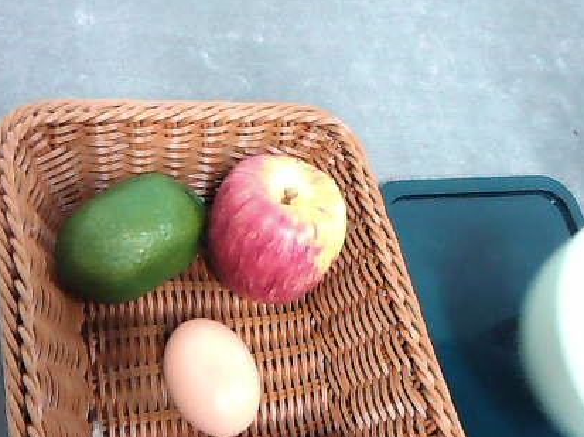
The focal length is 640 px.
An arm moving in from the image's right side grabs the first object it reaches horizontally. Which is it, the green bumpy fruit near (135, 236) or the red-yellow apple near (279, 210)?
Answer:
the red-yellow apple
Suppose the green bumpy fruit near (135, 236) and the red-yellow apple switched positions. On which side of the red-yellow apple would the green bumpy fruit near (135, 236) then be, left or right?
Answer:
right
